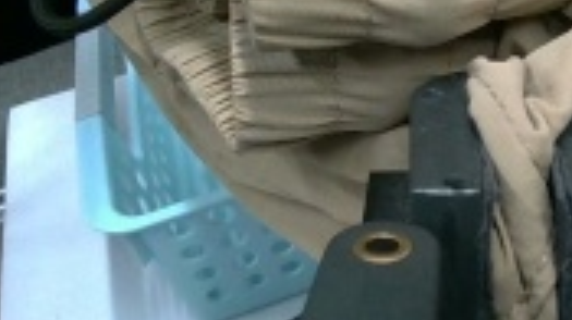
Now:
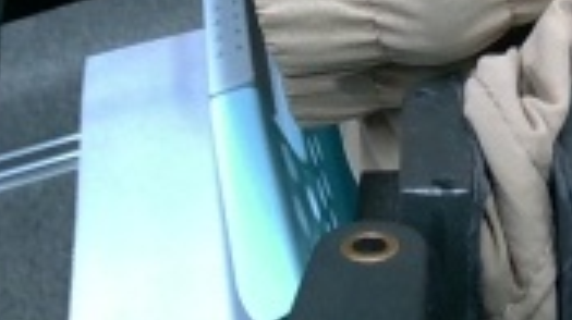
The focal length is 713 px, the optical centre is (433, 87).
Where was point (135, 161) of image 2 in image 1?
[45, 176]
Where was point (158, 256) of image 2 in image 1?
[60, 233]
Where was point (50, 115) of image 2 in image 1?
out of view
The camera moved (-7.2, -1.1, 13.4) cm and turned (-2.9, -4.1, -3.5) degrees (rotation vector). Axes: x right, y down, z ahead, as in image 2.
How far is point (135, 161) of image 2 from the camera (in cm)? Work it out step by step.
In image 1: (45, 176)
Lens distortion: small
With the camera's turn undone = (45, 176) rotated by (2.9, 4.1, 3.5) degrees = (107, 116)
Disparity in y = 116 - 161 = -45 px
Pixels from centre = 116 - 87 = 29 px
Depth = (focal length * move down - pixels from centre * move ahead) / disparity = (713 * (-1.1) - 29 * 13.4) / (-45) = (-784.3 - 388.6) / (-45) = -1172.9 / (-45) = 26.1 cm
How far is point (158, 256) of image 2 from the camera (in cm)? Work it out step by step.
In image 1: (60, 233)
Lens distortion: small
With the camera's turn undone = (60, 233) rotated by (2.9, 4.1, 3.5) degrees = (119, 171)
Disparity in y = 171 - 256 = -85 px
Pixels from centre = 171 - 87 = 84 px
Depth = (focal length * move down - pixels from centre * move ahead) / disparity = (713 * (-1.1) - 84 * 13.4) / (-85) = (-784.3 - 1125.6) / (-85) = -1909.9 / (-85) = 22.5 cm
